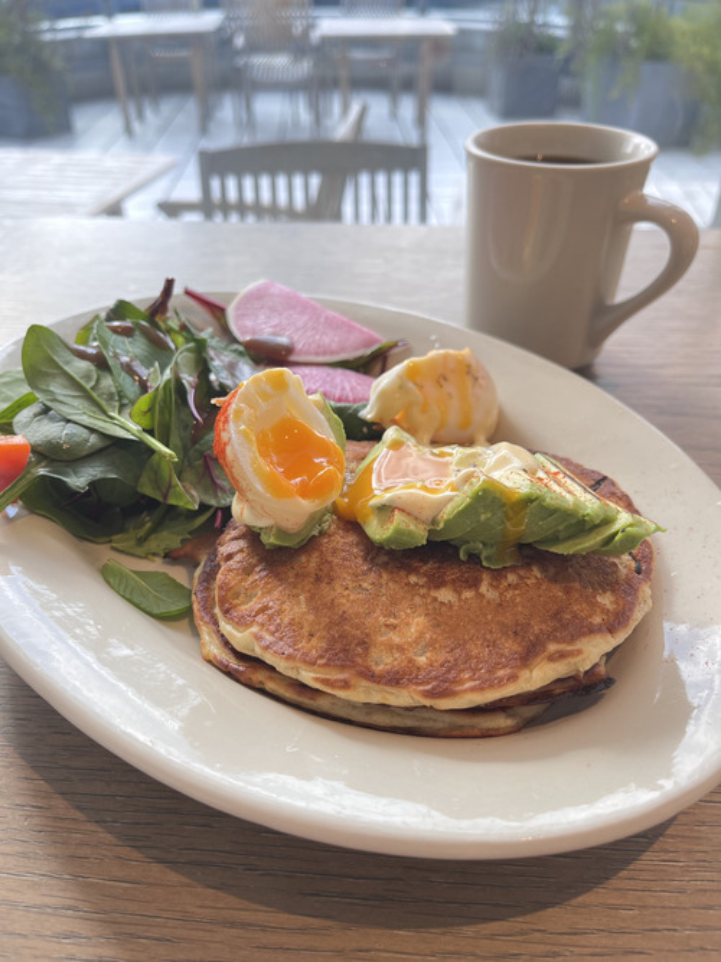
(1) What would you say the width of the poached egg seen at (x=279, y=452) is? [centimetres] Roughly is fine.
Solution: Roughly 5 cm
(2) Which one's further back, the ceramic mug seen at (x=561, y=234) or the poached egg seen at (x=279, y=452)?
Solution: The ceramic mug
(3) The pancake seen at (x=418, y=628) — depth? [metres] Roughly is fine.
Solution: Roughly 0.31 m
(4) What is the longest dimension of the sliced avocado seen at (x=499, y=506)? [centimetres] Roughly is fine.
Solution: Roughly 8 cm
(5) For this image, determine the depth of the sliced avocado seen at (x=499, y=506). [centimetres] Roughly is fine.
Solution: Roughly 31 cm
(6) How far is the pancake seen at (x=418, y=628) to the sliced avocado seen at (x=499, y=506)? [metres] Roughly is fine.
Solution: Roughly 0.04 m
